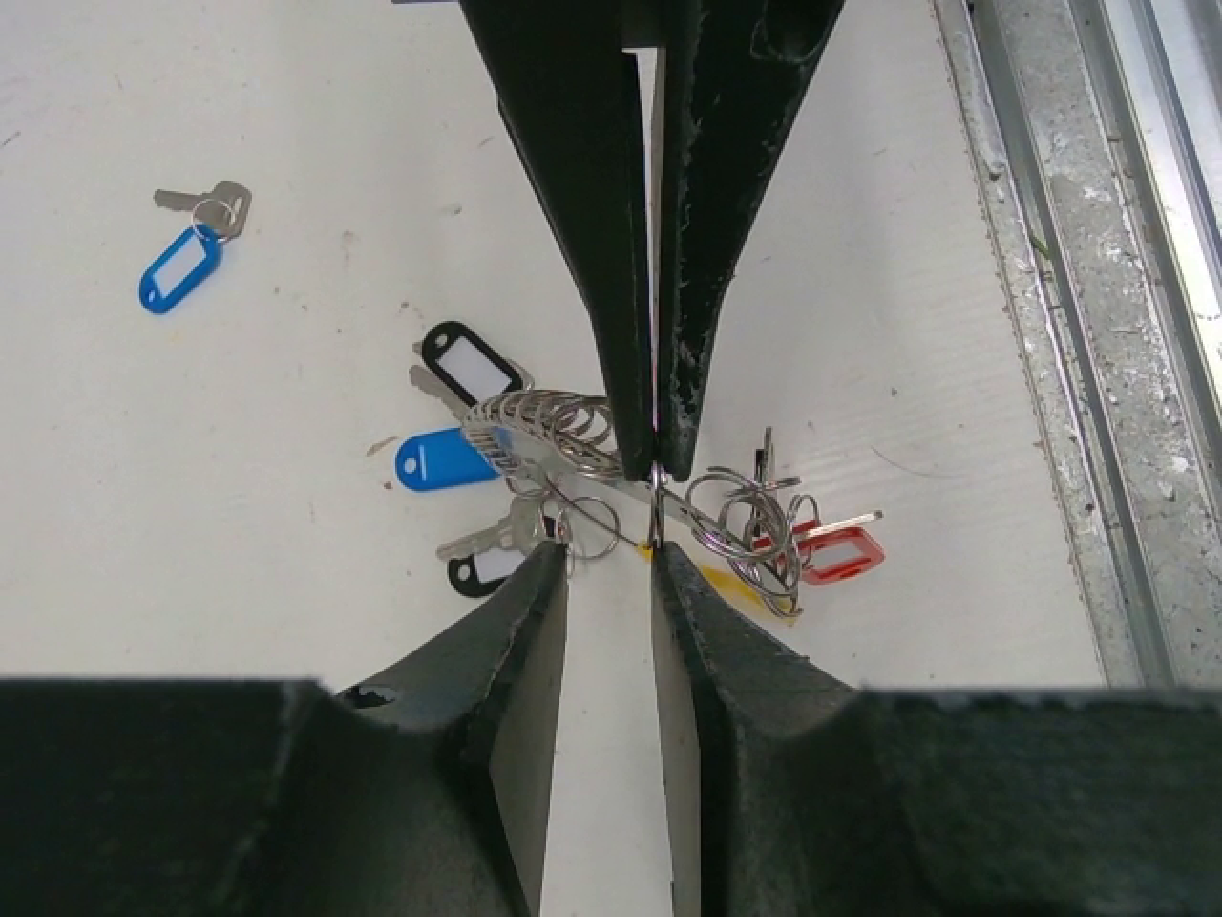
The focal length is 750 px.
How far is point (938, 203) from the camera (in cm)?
24.8
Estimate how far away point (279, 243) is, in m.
0.319
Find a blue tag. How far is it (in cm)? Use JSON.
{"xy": [193, 256], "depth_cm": 32.8}
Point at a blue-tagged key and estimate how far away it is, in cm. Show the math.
Pixel: (440, 459)
Edge pixels: (439, 432), (449, 486)
Size in pixels = √((449 - 439)² + (486 - 432)²) = 55 px
Physical size ≈ 2.2 cm
Distance = focal length · physical size / size in pixels = 750 · 2.2 / 55 = 30.0 cm
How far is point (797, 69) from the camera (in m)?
0.085
